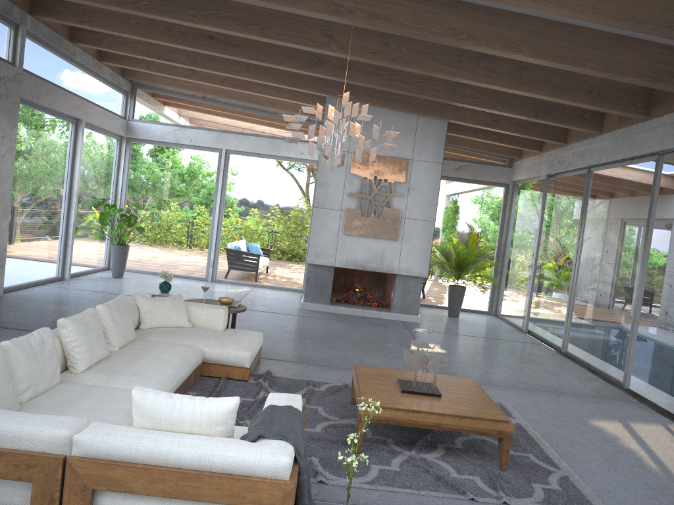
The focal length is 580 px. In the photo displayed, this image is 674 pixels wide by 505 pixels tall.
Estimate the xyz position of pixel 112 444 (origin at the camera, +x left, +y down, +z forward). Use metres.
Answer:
(0.96, 0.82, 2.49)

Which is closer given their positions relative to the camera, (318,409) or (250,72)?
(318,409)

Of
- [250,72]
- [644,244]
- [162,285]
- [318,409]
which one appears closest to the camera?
[318,409]

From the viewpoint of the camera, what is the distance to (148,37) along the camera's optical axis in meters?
7.73

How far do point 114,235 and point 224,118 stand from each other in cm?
316

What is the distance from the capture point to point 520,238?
10.9 m

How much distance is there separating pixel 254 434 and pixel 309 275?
7.20m

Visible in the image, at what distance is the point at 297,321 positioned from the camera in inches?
336

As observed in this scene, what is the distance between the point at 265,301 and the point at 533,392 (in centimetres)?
518

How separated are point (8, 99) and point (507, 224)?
888cm

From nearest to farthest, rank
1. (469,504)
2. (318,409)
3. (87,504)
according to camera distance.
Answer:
(87,504) < (469,504) < (318,409)

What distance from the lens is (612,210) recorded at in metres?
7.64

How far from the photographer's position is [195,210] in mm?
11791

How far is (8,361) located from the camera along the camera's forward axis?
10.7ft

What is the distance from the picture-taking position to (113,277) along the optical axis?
35.4ft

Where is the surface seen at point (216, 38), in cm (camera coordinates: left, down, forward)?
(159, -284, 773)

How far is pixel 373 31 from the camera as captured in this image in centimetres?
660

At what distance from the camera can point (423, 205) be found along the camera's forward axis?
967 centimetres

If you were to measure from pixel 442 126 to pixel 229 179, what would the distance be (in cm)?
451

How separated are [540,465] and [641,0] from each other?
3.46 metres

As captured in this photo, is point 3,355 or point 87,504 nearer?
point 87,504

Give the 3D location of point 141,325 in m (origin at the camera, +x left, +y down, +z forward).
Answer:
(1.85, 0.69, 5.51)

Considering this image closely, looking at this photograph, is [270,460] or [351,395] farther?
[351,395]
